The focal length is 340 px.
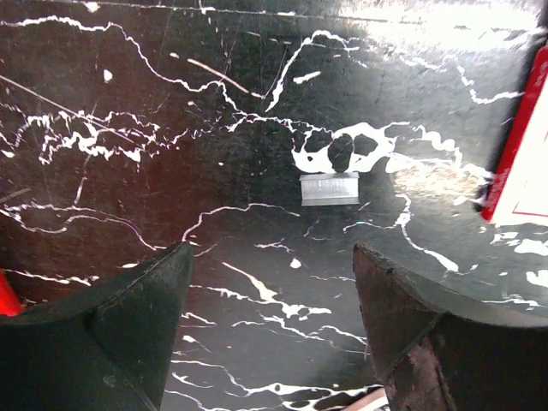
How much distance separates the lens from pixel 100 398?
0.075 m

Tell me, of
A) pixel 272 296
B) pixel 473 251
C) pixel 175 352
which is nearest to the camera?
pixel 473 251

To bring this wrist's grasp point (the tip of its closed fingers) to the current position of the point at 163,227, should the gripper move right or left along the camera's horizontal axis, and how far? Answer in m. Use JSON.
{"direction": "left", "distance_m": 0.057}

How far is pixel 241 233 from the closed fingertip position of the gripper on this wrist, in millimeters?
29

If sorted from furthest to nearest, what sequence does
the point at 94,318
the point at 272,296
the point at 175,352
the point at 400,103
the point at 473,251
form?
the point at 175,352, the point at 272,296, the point at 473,251, the point at 400,103, the point at 94,318

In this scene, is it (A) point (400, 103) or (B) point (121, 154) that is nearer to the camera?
(A) point (400, 103)

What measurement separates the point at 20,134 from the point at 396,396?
0.202 m

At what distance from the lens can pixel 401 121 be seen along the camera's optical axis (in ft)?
0.456

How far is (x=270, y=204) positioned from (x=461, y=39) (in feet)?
0.337

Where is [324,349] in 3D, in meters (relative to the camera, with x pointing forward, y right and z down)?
(0.197, 0.029, 0.083)

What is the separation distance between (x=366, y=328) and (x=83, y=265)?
0.165 metres

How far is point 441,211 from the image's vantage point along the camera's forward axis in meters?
0.152

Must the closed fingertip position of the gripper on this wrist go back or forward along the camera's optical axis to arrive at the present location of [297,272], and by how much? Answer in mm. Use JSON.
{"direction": "forward", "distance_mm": 28}

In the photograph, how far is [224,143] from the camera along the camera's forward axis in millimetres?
154

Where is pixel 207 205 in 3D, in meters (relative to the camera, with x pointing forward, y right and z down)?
(0.169, -0.034, -0.001)

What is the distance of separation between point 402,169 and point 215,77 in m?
0.091

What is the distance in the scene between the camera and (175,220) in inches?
6.88

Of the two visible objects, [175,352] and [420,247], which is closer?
[420,247]

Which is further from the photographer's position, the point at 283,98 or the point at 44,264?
the point at 44,264

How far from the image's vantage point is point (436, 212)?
0.502ft

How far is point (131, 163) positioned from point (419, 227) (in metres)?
0.143

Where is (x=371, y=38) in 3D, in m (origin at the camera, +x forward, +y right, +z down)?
(0.128, 0.037, -0.066)

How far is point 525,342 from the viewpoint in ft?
0.158

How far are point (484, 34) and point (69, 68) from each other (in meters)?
0.173

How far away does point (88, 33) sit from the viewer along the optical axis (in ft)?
0.468

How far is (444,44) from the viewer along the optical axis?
12.5 centimetres

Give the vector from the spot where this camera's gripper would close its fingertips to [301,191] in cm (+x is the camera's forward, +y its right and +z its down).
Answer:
(0.9, 1.4, -2.7)
